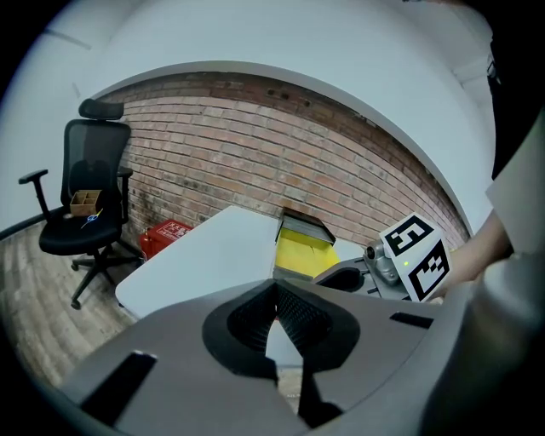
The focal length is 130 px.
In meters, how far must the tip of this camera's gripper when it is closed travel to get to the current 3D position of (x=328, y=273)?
0.113

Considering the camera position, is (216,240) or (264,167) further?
(264,167)

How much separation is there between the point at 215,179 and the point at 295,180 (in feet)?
1.376

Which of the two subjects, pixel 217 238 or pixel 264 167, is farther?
pixel 264 167

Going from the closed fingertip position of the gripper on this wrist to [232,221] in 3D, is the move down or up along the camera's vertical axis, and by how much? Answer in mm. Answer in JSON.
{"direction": "up", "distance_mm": 37}

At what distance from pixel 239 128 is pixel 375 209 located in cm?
89.0

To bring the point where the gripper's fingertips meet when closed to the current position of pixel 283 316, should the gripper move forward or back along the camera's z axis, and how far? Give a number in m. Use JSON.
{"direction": "back", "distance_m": 0.025}

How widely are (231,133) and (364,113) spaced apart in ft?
2.258

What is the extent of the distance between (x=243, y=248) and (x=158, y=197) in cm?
76.6

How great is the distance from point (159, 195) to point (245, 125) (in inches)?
26.83

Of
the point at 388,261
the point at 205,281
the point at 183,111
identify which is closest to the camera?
the point at 388,261

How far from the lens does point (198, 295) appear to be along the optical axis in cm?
17.2

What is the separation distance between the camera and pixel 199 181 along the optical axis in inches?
25.13

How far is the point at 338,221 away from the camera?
2.261ft

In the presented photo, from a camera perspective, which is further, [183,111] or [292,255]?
[183,111]

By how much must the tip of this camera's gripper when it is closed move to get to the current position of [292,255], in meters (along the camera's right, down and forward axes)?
(0.047, 0.061, 0.263)

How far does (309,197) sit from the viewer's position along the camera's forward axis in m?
0.654

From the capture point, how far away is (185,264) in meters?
0.216

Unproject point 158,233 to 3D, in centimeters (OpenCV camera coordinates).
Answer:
(-61.2, 8.6, 54.7)

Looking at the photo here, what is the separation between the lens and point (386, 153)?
0.568 meters

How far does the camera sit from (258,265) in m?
0.301

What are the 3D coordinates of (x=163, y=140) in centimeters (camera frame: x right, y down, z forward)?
(-67.2, -46.6, 56.6)

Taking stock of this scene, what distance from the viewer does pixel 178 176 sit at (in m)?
0.629

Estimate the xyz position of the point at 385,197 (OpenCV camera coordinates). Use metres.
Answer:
(0.682, -0.126, 0.641)

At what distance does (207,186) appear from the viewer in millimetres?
646

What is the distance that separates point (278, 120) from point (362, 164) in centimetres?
50.0

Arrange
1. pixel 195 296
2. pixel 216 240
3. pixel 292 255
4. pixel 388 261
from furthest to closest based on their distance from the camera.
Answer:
pixel 292 255, pixel 216 240, pixel 195 296, pixel 388 261
